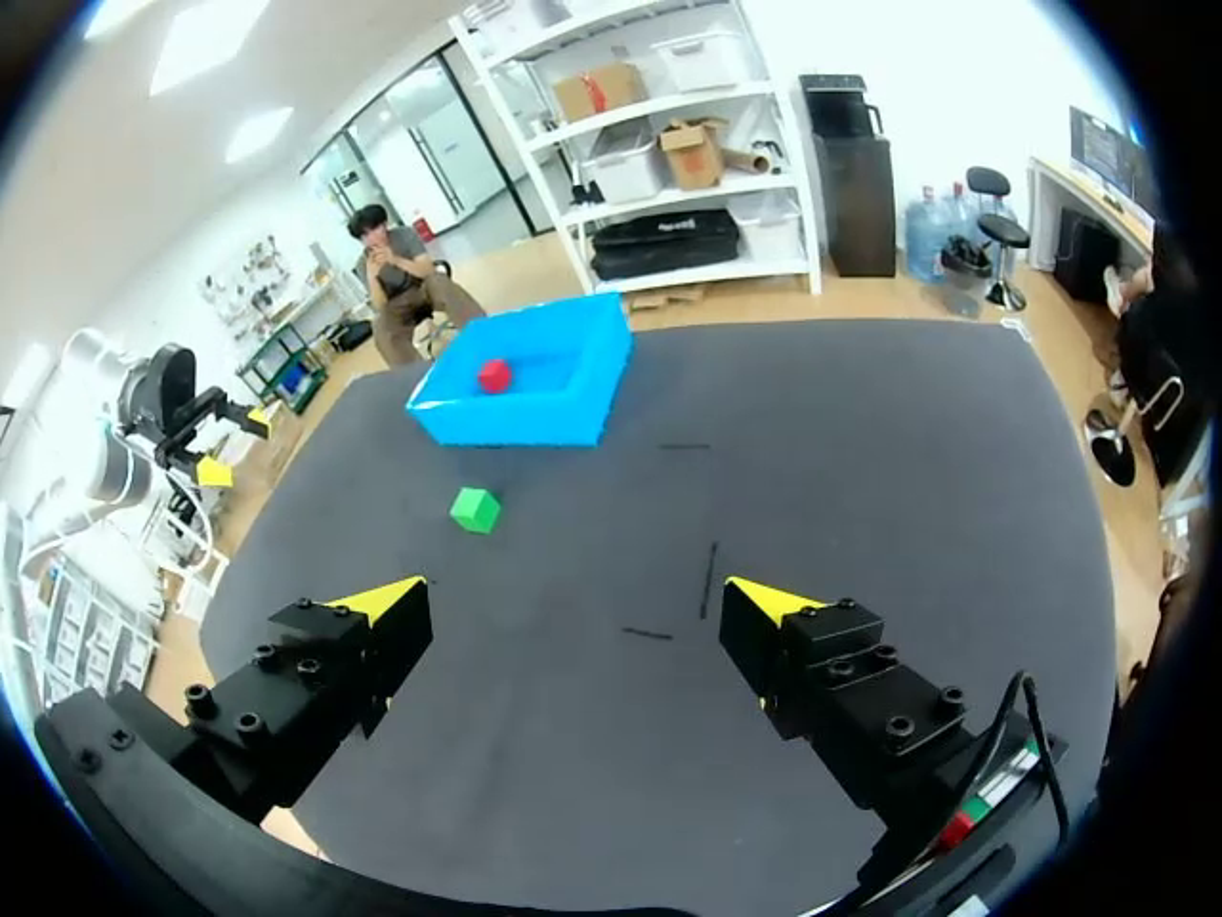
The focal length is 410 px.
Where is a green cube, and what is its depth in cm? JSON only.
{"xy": [478, 511], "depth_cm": 35.2}
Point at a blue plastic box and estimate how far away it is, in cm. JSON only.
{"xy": [566, 348], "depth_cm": 49.9}
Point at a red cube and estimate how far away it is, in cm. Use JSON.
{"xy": [493, 377], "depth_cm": 48.5}
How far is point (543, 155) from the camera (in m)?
2.83
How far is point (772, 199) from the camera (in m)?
1.50
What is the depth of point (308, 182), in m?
3.39
